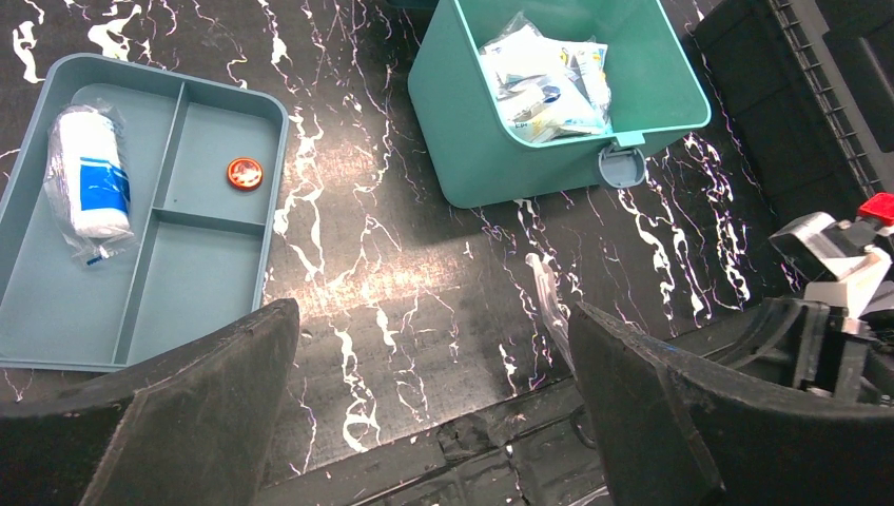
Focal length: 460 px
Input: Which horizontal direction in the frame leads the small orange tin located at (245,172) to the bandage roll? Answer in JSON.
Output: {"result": "left"}
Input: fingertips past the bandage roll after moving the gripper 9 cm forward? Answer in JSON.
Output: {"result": false}
